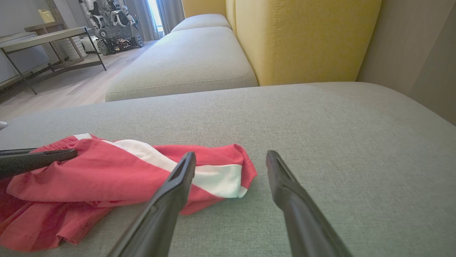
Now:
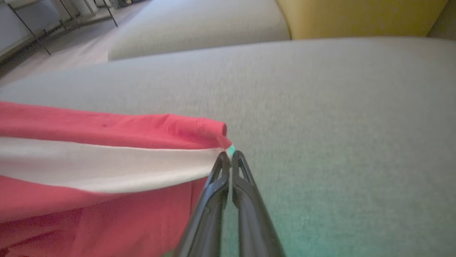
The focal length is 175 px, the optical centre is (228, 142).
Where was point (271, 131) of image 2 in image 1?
[240, 143]
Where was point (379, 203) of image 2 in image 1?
[303, 178]
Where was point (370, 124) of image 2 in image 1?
[300, 137]
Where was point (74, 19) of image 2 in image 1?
[62, 62]
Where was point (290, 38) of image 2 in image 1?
[258, 83]
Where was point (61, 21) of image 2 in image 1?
[49, 64]
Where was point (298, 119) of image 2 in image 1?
[257, 135]
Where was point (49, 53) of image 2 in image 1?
[35, 93]
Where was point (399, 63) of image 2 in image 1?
[324, 100]
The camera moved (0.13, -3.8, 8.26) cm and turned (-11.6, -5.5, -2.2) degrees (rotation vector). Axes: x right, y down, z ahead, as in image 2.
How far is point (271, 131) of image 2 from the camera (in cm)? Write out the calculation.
Same point in image 1: (240, 143)
Lens distortion: small
With the camera's turn undone = (240, 143) rotated by (11.6, 5.5, 2.2) degrees = (258, 108)
Parallax in y = 108 - 131 = -23 px
Pixels from centre = 108 - 142 = -34 px
Depth = (focal length * move down - pixels from centre * move ahead) / parallax = (175 * (-3.8) - (-34) * 8.26) / (-23) = (-665 - (-280.84)) / (-23) = -384.16 / (-23) = 16.7 cm
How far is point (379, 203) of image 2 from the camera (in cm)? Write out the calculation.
Same point in image 1: (303, 178)
Lens distortion: too large to triangulate
Depth by eye ≈ 12.0 cm
